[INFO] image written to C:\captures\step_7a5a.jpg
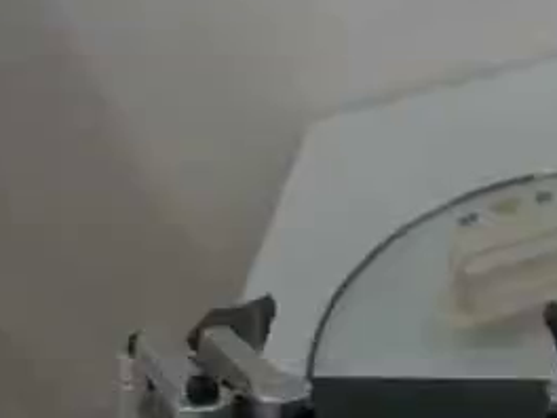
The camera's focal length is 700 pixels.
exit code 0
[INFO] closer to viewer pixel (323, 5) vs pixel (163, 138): pixel (323, 5)
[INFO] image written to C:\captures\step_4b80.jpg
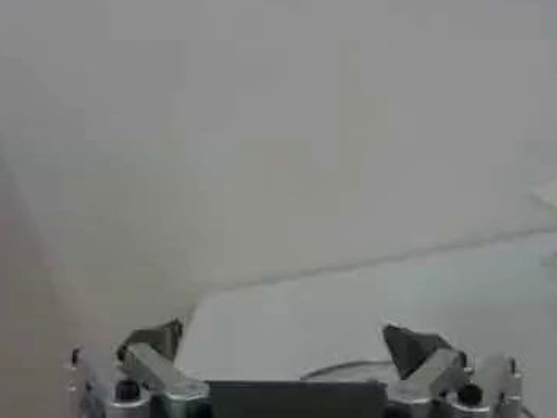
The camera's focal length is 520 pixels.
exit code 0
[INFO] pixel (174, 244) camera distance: 747 mm
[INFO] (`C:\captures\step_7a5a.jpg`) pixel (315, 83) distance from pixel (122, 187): 287 mm
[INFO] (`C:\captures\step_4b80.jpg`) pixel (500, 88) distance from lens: 628 mm
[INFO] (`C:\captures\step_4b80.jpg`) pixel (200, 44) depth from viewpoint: 642 mm
